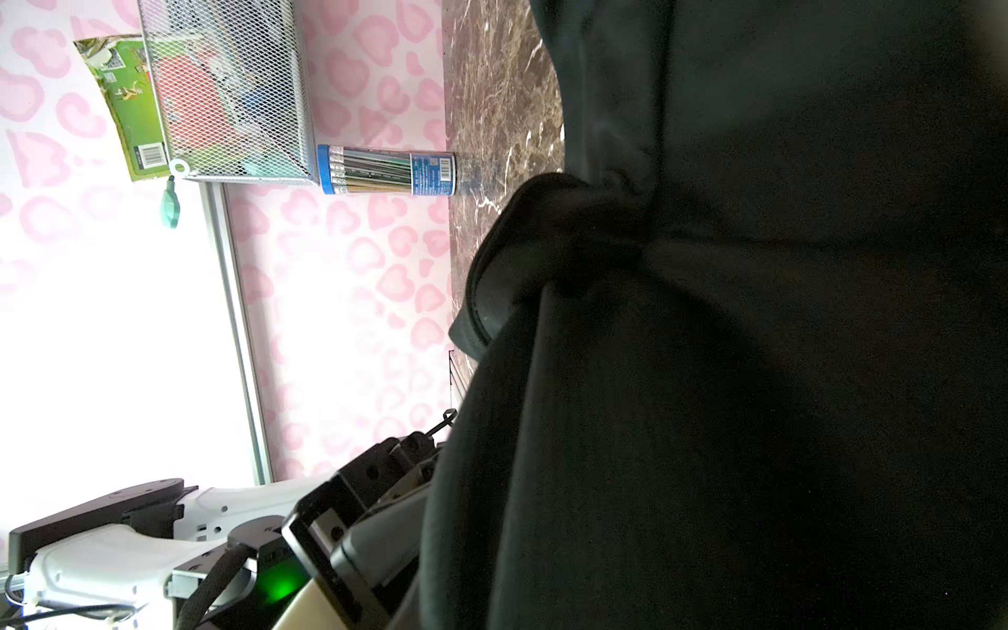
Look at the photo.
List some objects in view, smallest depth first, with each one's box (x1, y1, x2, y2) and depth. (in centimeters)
- green book: [75, 35, 170, 181], 48.3 cm
- silver mesh basket: [139, 0, 317, 184], 50.9 cm
- pencil tube: [317, 145, 456, 196], 53.5 cm

